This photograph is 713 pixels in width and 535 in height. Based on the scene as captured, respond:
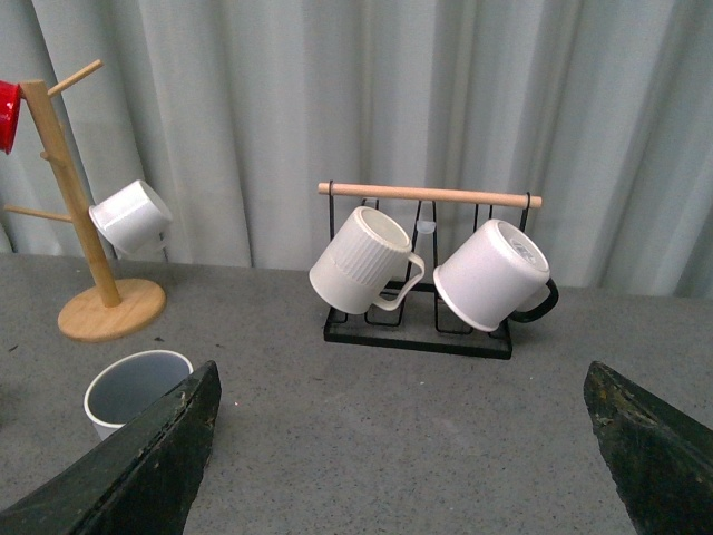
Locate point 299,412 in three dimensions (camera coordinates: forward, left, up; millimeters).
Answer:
(449, 59, -142)

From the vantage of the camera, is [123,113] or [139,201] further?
[123,113]

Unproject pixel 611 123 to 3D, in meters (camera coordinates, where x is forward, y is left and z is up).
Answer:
(0.547, -0.315, 0.186)

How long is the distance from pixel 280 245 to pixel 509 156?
0.35 m

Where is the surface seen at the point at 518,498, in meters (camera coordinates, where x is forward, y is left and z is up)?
(0.371, -0.136, -0.190)

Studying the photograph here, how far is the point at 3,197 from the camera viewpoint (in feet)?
2.27

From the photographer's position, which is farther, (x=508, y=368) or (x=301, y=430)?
(x=508, y=368)

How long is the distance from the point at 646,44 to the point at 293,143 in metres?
0.43

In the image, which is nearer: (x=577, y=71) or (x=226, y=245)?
(x=577, y=71)

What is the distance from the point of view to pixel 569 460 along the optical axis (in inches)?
15.83

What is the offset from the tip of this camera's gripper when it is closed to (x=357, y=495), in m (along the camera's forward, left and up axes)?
(0.272, 0.008, -0.165)

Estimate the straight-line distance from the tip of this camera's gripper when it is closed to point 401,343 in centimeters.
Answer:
44.0

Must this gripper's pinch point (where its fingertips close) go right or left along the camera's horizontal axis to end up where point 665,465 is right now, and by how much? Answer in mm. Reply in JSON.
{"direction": "right", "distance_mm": 45}

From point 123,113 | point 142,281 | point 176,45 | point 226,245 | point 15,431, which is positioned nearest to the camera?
point 15,431

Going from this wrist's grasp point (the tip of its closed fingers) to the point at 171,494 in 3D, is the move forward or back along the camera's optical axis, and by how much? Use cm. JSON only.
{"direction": "back", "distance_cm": 2.3}

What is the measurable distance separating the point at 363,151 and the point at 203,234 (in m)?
0.28

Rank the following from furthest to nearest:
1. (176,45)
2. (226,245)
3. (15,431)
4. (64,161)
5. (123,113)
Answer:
(226,245) > (123,113) > (176,45) > (64,161) > (15,431)

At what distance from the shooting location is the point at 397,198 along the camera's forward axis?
1.682 ft

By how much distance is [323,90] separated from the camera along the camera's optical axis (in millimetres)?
550

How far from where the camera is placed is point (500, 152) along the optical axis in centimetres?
58.3

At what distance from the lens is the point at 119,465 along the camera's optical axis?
67 millimetres

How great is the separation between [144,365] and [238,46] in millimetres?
396

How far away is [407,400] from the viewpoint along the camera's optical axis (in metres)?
0.46

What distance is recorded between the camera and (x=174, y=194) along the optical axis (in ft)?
2.14

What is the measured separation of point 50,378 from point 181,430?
0.53 m

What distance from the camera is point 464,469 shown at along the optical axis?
0.40 metres

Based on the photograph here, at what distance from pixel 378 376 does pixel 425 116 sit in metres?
0.32
